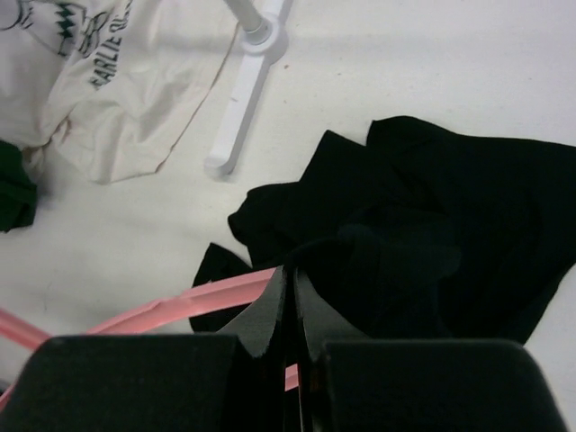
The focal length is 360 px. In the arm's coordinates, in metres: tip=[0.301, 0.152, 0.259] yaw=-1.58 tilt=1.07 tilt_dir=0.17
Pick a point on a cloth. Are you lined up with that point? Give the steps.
Cloth: at (423, 225)
Spot straight below the gripper: (365, 274)
Gap right in the image ≈ 0.061 m
Gap up in the image ≈ 0.046 m
Image right, in the arm's axes = (cos(yaw), sin(yaw)) = (cos(-1.58), sin(-1.58)) = (-0.009, -1.000)
Image up, in the arm's axes = (-sin(yaw), cos(yaw)) = (1.000, -0.009)
Move = gap right × image right + gap up × image up = 0.061 × (-0.009, -1.000) + 0.046 × (1.000, -0.009) = (0.045, -0.061) m
Goal = tip + move = (0.301, 0.152) + (0.045, -0.061) = (0.346, 0.091) m
Length of the move = √(0.045² + (-0.061)²) = 0.076 m
Lined up (within 0.02 m)? 0.076 ≥ 0.02, so no
